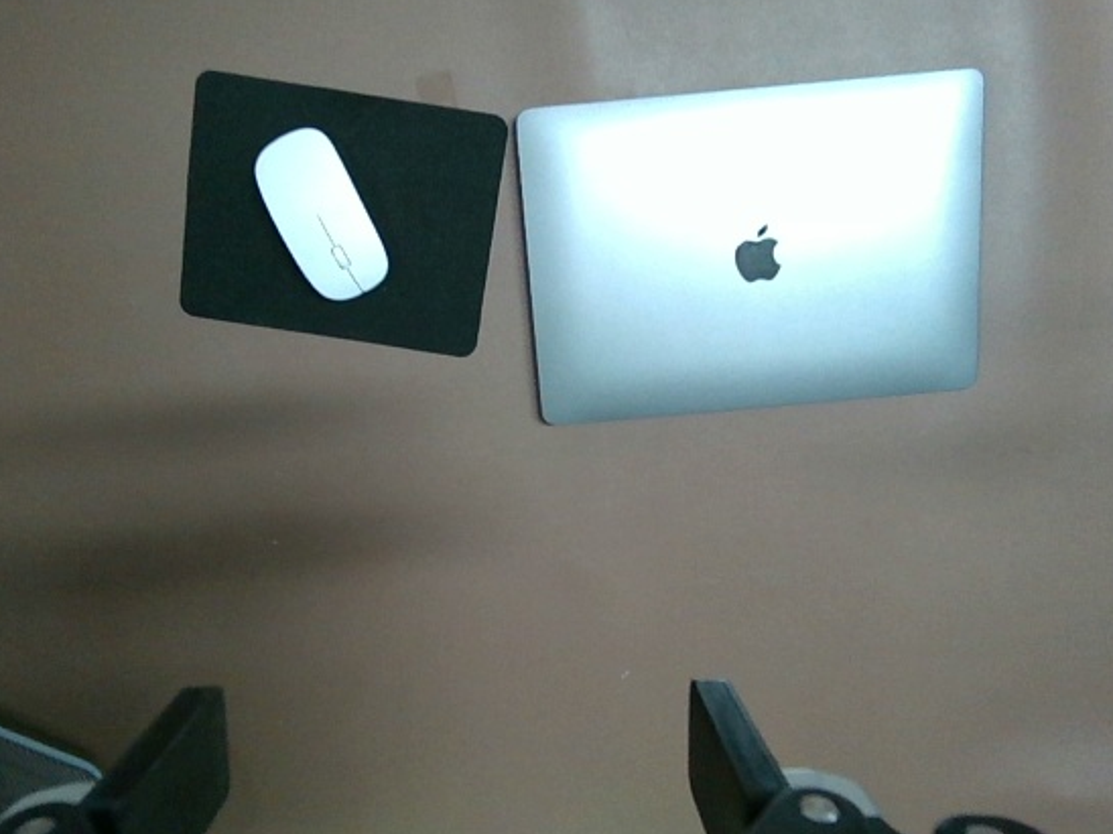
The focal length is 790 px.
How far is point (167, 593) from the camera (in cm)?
58.1
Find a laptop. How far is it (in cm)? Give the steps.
Location: (746, 248)
Endpoints: (529, 268), (980, 227)
Size in the image = sqrt((980 - 529)^2 + (268 - 227)^2) = 453 px
Actual size: about 30.1 cm
Depth = focal length * actual size / size in the image = 790 * 30.1 / 453 = 52.5 cm
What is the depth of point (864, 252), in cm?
52.3
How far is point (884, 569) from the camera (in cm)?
57.3
